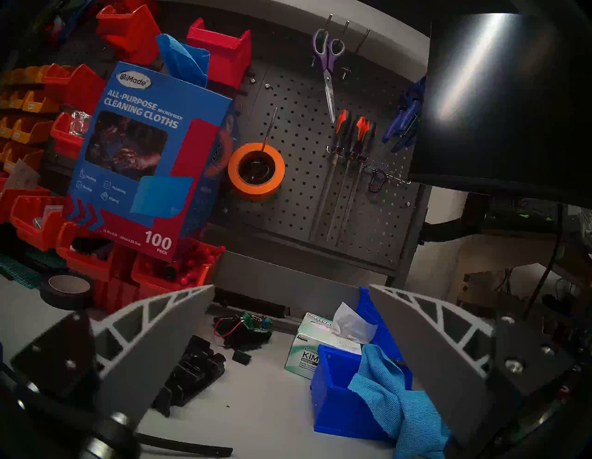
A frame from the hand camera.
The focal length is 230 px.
> Is the circuit board at (x=252, y=326) nearer the camera than the blue cloth at (x=393, y=396), or is it the reverse?
Looks like the blue cloth.
> Is the tissue box at (x=307, y=349) nearer the camera than pixel (x=269, y=8), or is it the reverse?
Looks like the tissue box at (x=307, y=349).
> Is pixel (x=462, y=248) nearer the camera than pixel (x=100, y=271), or is it the reverse?
Looks like pixel (x=100, y=271).
